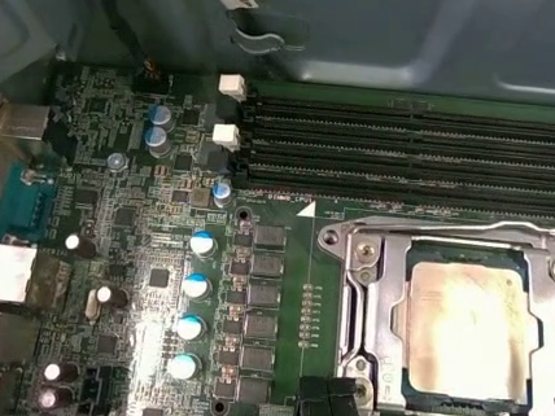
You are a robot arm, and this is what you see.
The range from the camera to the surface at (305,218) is 7.4 inches.
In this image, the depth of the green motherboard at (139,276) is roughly 7.2 inches.
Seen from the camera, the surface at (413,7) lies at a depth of 6.4 inches.
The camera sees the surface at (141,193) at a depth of 7.5 inches.
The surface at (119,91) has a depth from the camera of 8.0 inches.
